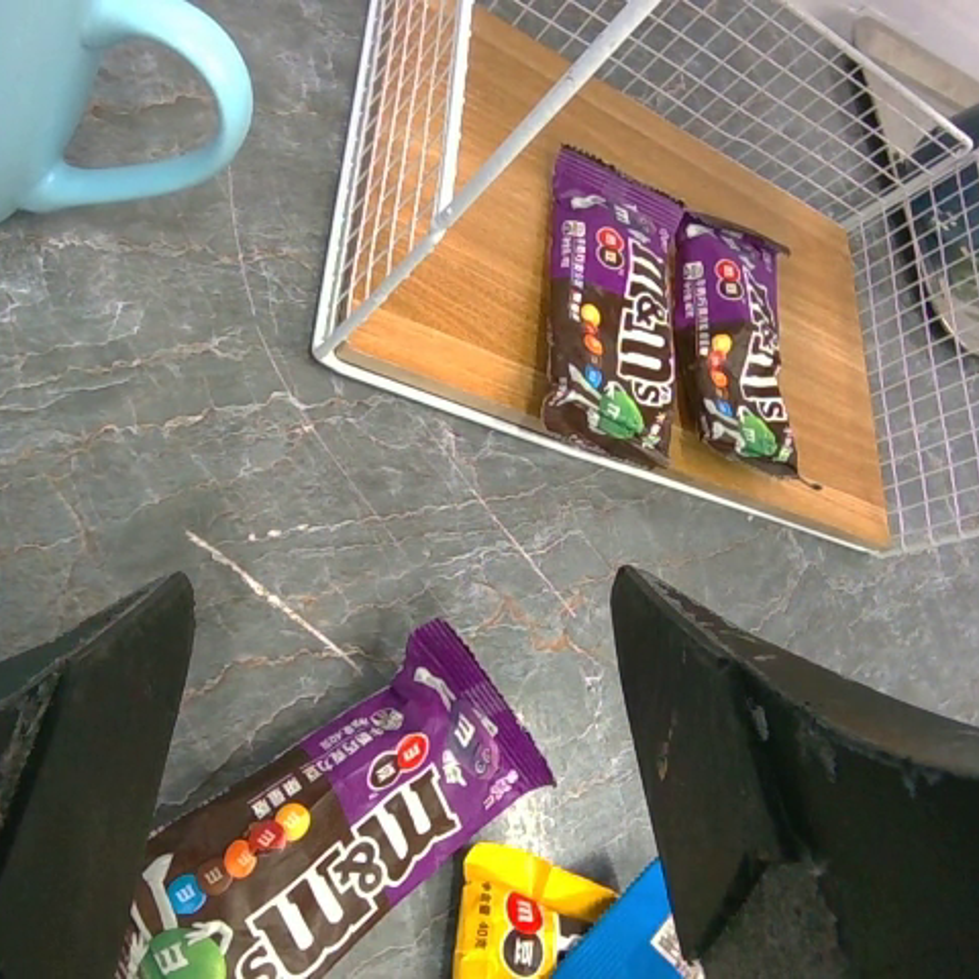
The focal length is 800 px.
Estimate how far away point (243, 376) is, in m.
0.255
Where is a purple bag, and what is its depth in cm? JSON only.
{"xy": [264, 882], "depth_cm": 19.8}
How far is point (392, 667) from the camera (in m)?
0.252
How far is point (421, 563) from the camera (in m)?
0.268
